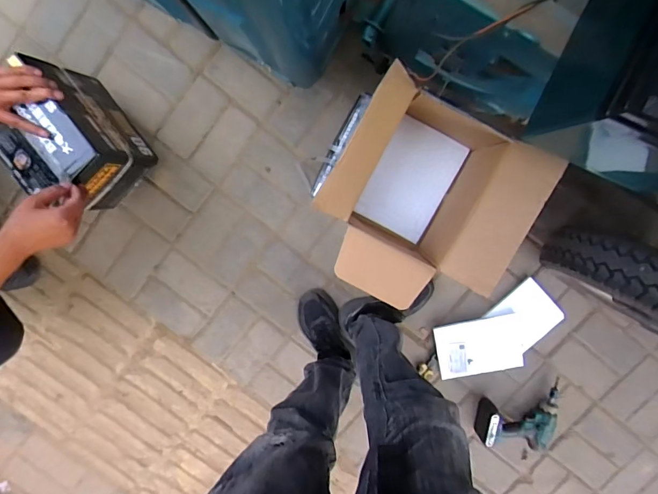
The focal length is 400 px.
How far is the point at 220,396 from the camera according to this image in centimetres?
113.9

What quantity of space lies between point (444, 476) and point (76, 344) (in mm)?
1039

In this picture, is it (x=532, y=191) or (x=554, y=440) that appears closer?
(x=532, y=191)

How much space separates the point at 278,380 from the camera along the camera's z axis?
1.12 metres

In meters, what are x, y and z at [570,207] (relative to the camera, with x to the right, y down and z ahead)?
(0.566, -0.093, 0.948)

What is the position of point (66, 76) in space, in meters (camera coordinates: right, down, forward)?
(-0.525, -0.340, 0.806)

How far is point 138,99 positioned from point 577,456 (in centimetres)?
148.7

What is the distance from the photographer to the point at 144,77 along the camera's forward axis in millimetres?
958

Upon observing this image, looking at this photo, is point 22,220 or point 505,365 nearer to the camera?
point 22,220

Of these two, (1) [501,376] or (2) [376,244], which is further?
(1) [501,376]

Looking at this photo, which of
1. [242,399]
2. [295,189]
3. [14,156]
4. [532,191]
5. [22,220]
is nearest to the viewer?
[532,191]

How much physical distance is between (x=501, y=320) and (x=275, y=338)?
59.2 centimetres

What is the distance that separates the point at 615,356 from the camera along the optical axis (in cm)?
104.4

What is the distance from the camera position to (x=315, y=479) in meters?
0.60

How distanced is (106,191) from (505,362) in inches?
41.24

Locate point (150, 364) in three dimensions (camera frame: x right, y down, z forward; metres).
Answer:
(-0.496, 0.325, 1.118)

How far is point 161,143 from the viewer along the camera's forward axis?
1020mm

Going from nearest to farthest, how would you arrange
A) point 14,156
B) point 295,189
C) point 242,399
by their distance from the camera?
point 14,156 → point 295,189 → point 242,399

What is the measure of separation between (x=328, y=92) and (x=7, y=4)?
803mm

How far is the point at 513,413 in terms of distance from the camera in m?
1.08

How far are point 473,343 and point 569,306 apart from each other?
10.46 inches

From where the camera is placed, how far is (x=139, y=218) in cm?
105.7

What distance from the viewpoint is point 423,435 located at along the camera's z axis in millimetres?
563
